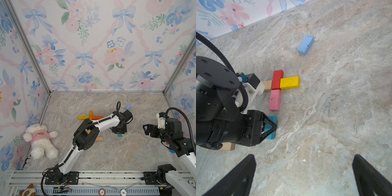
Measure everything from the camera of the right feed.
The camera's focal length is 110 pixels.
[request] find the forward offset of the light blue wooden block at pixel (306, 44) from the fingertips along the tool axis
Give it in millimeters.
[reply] 336
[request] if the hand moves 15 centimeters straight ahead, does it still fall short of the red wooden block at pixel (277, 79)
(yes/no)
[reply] yes
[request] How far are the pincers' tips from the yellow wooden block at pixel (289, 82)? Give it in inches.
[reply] 10.4
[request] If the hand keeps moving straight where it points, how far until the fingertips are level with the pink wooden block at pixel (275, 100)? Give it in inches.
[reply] 9.2
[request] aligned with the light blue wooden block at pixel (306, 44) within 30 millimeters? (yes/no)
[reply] no
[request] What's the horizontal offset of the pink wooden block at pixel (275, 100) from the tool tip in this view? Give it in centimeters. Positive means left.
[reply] 9.4
